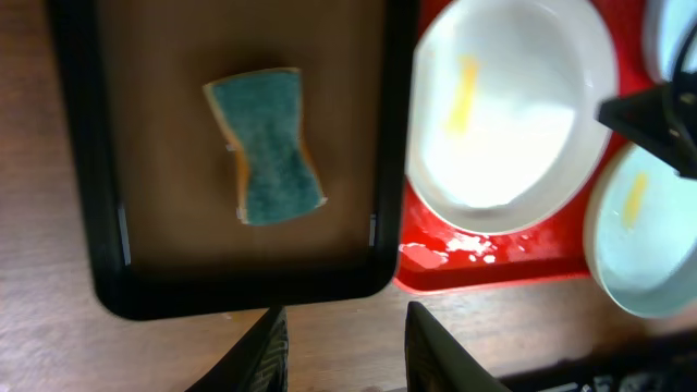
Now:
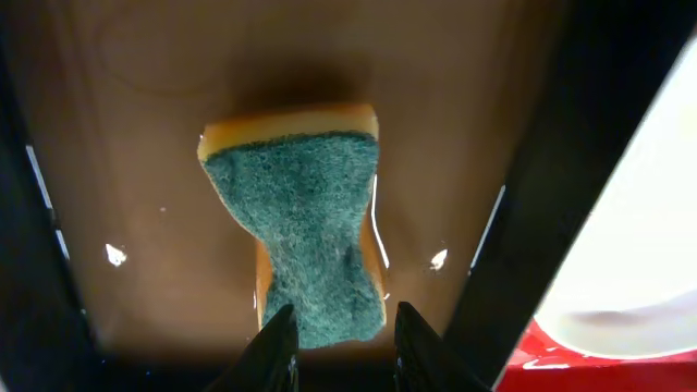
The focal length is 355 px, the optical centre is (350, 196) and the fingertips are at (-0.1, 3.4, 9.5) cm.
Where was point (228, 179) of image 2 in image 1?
[221, 98]
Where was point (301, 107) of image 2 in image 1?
[259, 71]
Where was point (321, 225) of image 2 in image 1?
[275, 126]
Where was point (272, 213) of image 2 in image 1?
[247, 118]
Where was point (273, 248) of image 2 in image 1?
[249, 143]
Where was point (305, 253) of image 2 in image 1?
[267, 144]
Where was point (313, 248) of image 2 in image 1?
[272, 141]
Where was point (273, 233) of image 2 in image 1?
[248, 132]
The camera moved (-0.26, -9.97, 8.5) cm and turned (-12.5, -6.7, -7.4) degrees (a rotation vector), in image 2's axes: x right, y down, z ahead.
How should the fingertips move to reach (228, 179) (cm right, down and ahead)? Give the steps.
Same point in image 1: (221, 98)
Lens distortion: small
Without the rotation = (221, 98) rotated by (12.5, 6.7, 7.4) degrees = (276, -2)
Parallax in y = -2 - 179 = -181 px
Pixels from centre = -2 - 196 = -198 px
Depth = (focal length * move down - pixels from centre * move ahead) / parallax = (355 * (-9.97) - (-198) * 8.5) / (-181) = (-3539.35 - (-1683)) / (-181) = -1856.35 / (-181) = 10.3 cm
Right of the camera = (x - centre x) * depth / focal length = (228 - 350) * 10.3 / 355 = -3.5 cm
Down from the camera = (y - centre y) * depth / focal length = (179 - 196) * 10.3 / 355 = -0.5 cm
Offset = (right, down, depth) - fingertips = (-3.5, -0.5, 10.3) - (-0.1, 3.4, 9.5) = (-3.4, -3.9, 0.8) cm
Between the fingers? no
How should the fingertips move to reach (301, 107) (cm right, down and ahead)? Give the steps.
Same point in image 1: (259, 71)
Lens distortion: small
Without the rotation = (259, 71) rotated by (12.5, 6.7, 7.4) degrees = (318, -30)
Parallax in y = -30 - 107 = -137 px
Pixels from centre = -30 - 196 = -226 px
Depth = (focal length * move down - pixels from centre * move ahead) / parallax = (355 * (-9.97) - (-226) * 8.5) / (-137) = (-3539.35 - (-1921)) / (-137) = -1618.35 / (-137) = 11.8 cm
Right of the camera = (x - centre x) * depth / focal length = (301 - 350) * 11.8 / 355 = -1.6 cm
Down from the camera = (y - centre y) * depth / focal length = (107 - 196) * 11.8 / 355 = -3.0 cm
Offset = (right, down, depth) - fingertips = (-1.6, -3.0, 11.8) - (-0.1, 3.4, 9.5) = (-1.5, -6.4, 2.3) cm
Between the fingers? no
